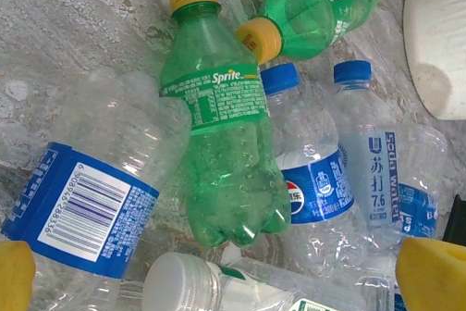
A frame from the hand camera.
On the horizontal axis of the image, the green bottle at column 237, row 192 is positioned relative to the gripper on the right.
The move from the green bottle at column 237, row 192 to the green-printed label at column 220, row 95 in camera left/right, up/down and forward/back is 0.9 centimetres left, 5.2 centimetres up and 0.0 centimetres back.
